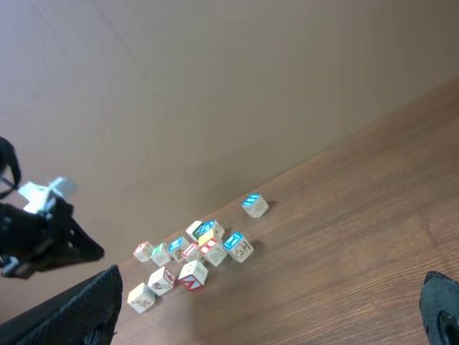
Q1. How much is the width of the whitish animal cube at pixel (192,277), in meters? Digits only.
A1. 0.039

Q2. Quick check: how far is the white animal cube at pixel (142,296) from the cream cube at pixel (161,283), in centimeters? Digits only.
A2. 3.6

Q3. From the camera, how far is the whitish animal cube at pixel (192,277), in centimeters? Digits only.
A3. 46.5

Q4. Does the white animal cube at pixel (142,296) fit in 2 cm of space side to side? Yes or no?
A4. No.

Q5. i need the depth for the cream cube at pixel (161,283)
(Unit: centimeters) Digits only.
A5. 51.3

